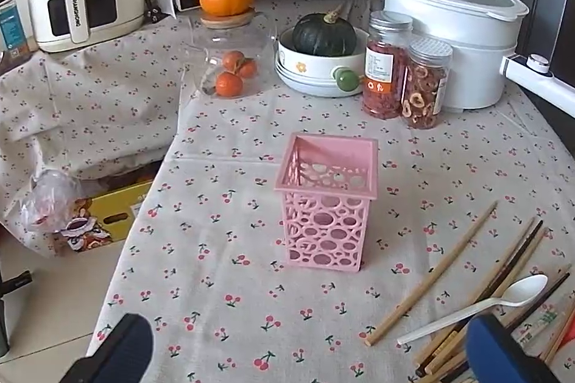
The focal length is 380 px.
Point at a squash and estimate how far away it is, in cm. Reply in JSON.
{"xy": [318, 33], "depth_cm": 51.1}
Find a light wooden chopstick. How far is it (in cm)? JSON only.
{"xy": [451, 256], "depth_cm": 34.7}
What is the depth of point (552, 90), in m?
0.42
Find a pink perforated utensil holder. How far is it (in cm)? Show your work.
Position in the image: (329, 176)
Endpoints: (320, 267), (330, 136)
Size in the image = sqrt((330 - 320)^2 + (267 - 136)^2) = 131 px
Physical size ≈ 11.9 cm
Depth = focal length * physical size / size in the image = 380 * 11.9 / 131 = 34.5 cm
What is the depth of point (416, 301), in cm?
31.6
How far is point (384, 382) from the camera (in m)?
0.27
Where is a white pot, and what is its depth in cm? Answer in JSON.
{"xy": [461, 11], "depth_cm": 40.7}
